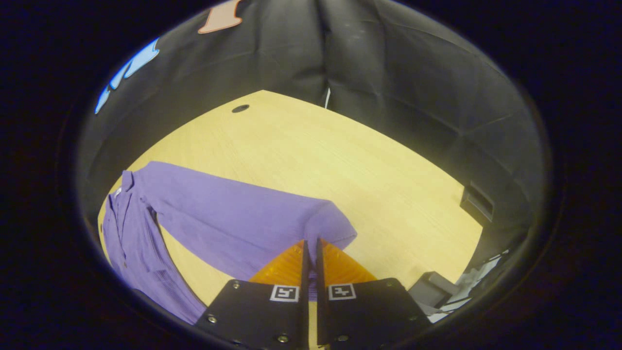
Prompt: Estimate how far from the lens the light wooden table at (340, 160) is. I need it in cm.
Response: 23.0 centimetres.

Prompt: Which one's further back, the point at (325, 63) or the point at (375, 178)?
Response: The point at (325, 63).

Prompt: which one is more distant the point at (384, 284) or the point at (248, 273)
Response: The point at (248, 273).

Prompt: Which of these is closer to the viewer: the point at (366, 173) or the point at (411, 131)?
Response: The point at (366, 173).

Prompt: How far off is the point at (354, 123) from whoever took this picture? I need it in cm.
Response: 29.6 centimetres.

